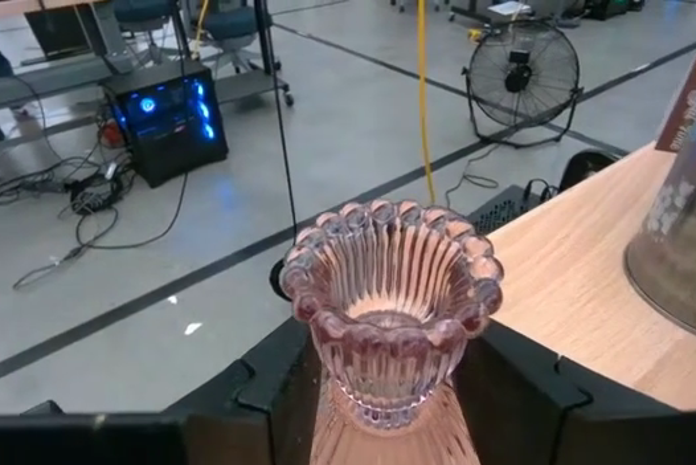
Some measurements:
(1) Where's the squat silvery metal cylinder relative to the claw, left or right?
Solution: Right
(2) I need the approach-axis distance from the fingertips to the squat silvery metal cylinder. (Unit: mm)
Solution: 51 mm
